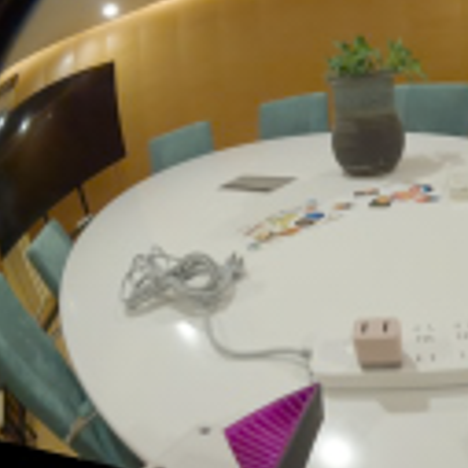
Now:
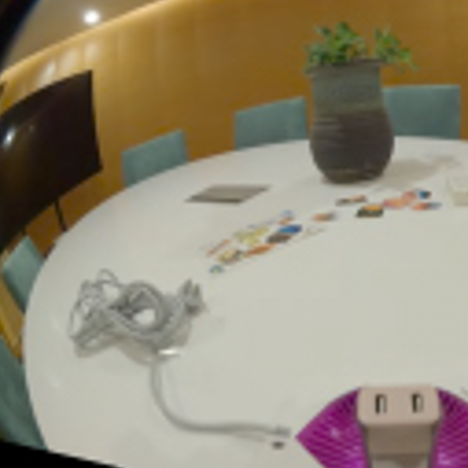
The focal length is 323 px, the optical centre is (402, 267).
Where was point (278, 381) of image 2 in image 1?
[305, 323]
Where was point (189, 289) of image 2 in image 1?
[234, 260]
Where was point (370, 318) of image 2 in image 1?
[374, 283]
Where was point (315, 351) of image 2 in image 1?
[332, 304]
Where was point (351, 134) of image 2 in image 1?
[367, 136]
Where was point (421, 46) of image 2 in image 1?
[439, 42]
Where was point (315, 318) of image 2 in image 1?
[333, 282]
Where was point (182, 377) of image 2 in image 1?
[230, 324]
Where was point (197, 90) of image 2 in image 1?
[220, 80]
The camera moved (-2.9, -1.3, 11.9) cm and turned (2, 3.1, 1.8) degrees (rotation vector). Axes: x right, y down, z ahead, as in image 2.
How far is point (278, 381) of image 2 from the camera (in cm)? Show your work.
In image 1: (305, 323)
Lens distortion: too large to triangulate
Depth ≈ 25.8 cm
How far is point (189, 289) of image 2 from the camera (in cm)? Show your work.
In image 1: (234, 260)
Lens distortion: too large to triangulate
Depth ≈ 33.7 cm
